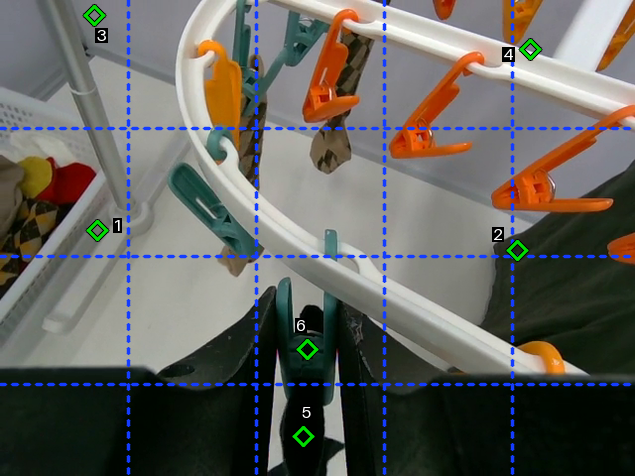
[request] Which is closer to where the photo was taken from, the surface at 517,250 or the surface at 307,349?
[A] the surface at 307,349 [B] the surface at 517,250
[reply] [A]
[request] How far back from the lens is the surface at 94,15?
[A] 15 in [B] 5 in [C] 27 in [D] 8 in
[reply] [C]
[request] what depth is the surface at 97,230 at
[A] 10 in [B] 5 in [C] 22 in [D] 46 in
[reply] [C]
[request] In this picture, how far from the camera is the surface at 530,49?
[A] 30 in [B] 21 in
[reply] [B]
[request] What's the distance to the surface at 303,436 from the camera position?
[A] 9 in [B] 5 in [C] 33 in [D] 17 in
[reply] [B]
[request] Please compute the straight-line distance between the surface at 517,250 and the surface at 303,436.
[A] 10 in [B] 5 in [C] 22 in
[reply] [C]
